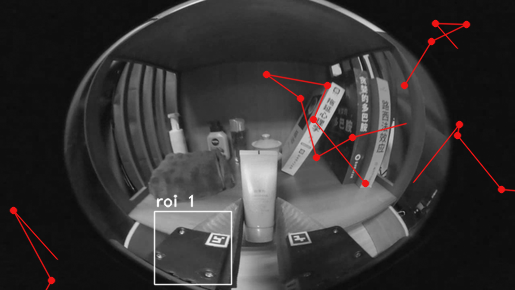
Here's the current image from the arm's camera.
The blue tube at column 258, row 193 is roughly 3.5 centimetres across.
